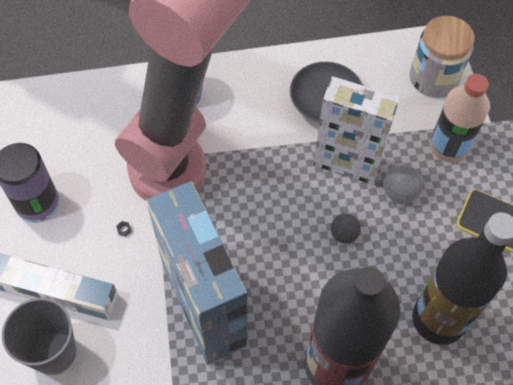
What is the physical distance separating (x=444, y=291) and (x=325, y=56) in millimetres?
505

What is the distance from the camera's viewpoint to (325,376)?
95.8 cm

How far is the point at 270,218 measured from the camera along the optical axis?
3.758 ft

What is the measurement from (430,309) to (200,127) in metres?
0.392

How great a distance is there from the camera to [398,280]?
1.103m

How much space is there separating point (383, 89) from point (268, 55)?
19.6 cm

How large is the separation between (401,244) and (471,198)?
0.129m

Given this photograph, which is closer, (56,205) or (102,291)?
(102,291)

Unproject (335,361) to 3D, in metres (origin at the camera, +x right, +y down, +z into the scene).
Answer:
(0.090, 0.192, 0.889)

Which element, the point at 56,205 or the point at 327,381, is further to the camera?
the point at 56,205

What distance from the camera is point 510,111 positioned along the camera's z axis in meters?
2.066

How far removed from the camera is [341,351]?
2.789ft

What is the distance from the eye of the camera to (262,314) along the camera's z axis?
107.8 centimetres

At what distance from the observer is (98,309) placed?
3.400 ft

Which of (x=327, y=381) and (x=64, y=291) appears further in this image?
(x=64, y=291)

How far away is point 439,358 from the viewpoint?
3.451 ft

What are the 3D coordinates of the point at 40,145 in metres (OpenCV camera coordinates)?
(-0.331, -0.072, 1.199)
